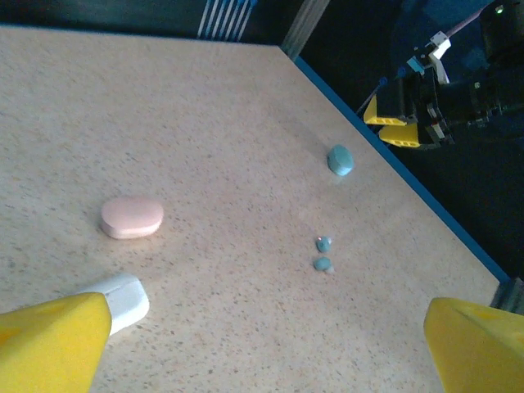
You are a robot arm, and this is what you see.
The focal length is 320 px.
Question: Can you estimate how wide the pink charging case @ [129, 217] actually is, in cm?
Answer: roughly 5.7 centimeters

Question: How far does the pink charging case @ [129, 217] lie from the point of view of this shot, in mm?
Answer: roughly 313 millimeters

